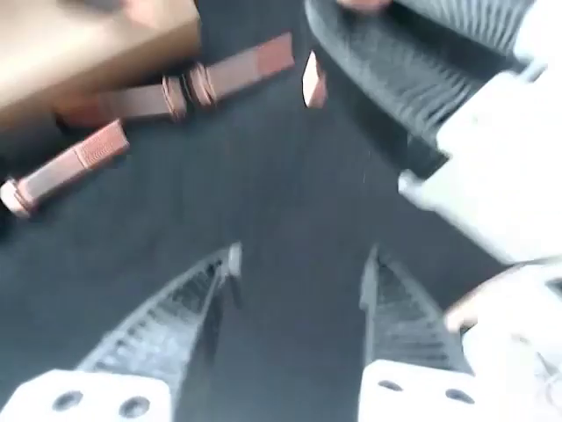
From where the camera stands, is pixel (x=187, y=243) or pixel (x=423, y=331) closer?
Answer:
pixel (x=423, y=331)
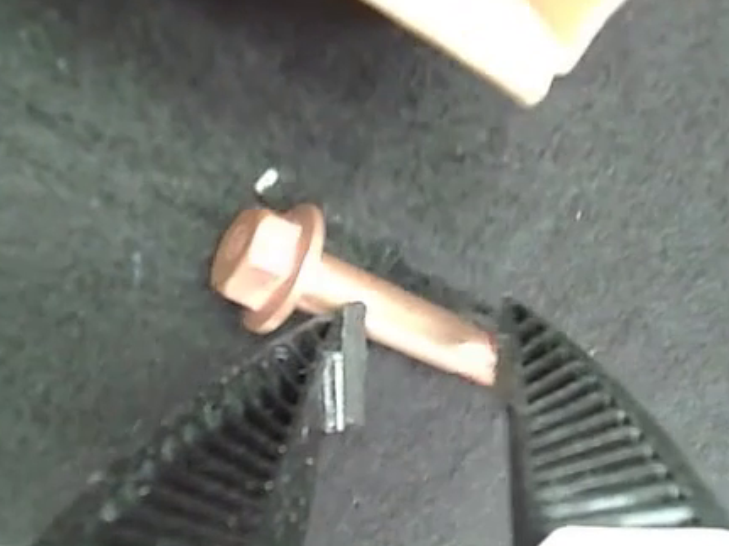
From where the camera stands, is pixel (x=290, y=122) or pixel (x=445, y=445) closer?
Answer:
pixel (x=290, y=122)
